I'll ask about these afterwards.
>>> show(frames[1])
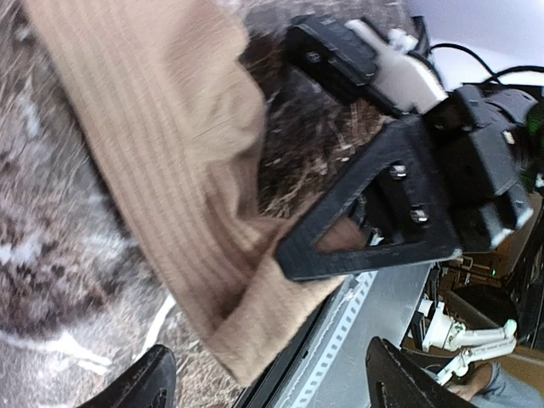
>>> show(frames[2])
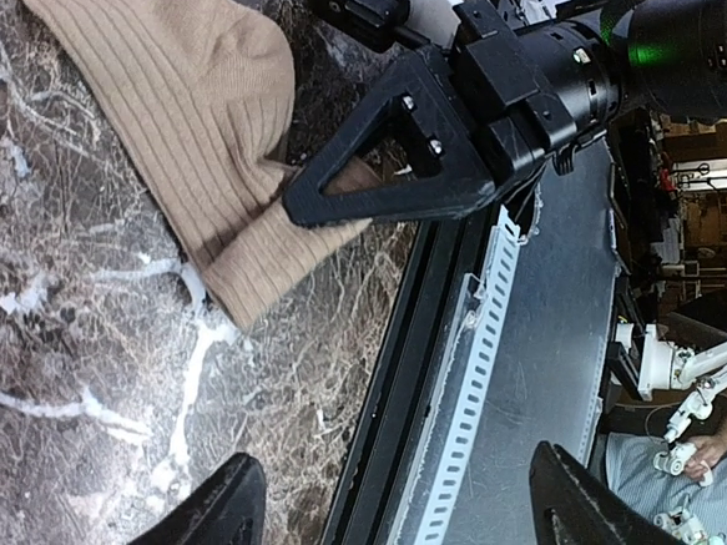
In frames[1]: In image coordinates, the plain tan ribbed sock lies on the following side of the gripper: left.
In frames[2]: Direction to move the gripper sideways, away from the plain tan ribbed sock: right.
